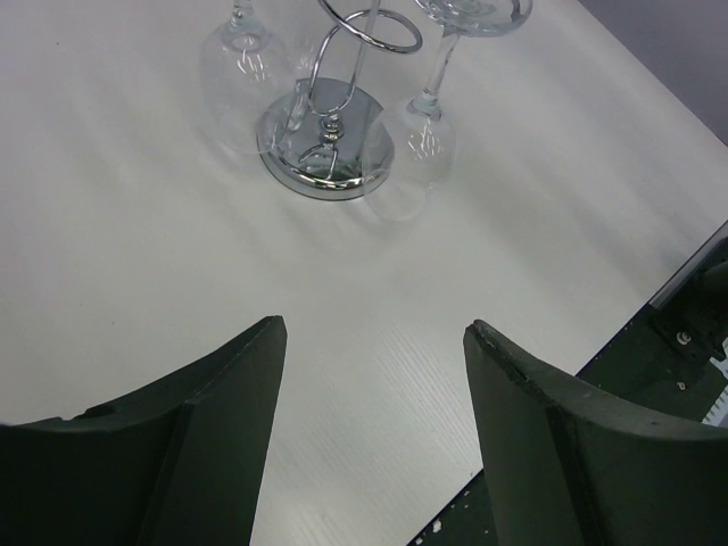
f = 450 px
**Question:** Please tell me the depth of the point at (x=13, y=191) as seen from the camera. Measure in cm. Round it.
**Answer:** 38 centimeters

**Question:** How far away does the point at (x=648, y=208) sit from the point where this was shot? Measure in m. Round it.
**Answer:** 0.55 meters

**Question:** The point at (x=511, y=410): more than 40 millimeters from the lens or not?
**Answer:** Yes

